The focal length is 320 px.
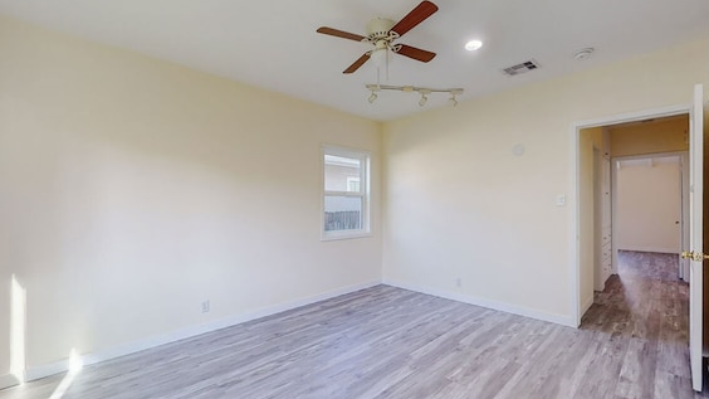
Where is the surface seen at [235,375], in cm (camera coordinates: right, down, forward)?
(-92, 137, 254)

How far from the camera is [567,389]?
227 cm

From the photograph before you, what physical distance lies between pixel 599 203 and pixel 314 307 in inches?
174

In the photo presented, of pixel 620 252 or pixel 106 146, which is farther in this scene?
pixel 620 252

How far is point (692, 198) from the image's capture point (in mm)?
2203

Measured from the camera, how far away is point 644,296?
4466mm

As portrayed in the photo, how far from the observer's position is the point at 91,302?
9.06 feet

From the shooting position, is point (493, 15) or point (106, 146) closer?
point (493, 15)

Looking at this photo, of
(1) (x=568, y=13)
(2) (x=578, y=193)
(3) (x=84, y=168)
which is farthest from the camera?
(2) (x=578, y=193)

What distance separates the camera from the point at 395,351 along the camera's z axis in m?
2.90

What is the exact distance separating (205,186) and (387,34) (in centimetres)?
238

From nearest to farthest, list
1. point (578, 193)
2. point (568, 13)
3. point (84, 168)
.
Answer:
point (568, 13) < point (84, 168) < point (578, 193)

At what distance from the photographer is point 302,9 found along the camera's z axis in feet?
7.55

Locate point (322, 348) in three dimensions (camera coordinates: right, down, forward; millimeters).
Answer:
(-294, 1367, 2993)

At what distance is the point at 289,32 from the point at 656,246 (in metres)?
10.7

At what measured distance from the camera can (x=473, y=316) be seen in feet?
12.3

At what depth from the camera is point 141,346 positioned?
9.83 feet

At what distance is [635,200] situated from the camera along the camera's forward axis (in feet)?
29.1

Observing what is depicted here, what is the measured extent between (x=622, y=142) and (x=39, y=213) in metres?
7.92

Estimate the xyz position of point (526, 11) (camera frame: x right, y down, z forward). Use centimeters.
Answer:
(124, -135, 230)

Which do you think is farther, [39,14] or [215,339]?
[215,339]

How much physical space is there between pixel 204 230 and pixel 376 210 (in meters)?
2.73

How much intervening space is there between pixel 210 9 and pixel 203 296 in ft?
8.66
